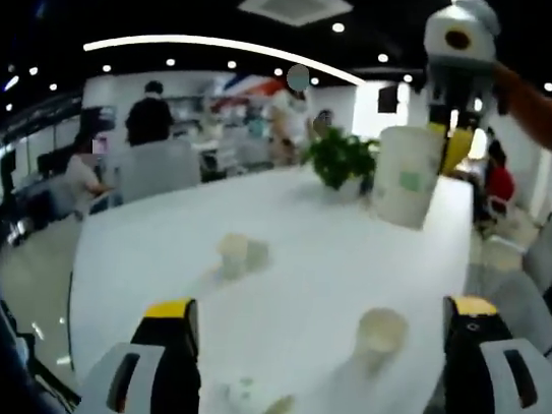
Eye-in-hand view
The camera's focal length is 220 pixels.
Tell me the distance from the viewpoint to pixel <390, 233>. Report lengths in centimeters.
63.4 centimeters
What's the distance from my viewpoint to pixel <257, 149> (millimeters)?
2888 millimeters
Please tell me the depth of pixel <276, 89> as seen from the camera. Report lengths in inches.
225.7 inches
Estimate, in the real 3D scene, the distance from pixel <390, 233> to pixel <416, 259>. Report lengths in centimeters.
16.0 centimeters
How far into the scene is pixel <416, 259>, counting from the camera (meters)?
0.485 meters
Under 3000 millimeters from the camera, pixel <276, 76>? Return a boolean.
false
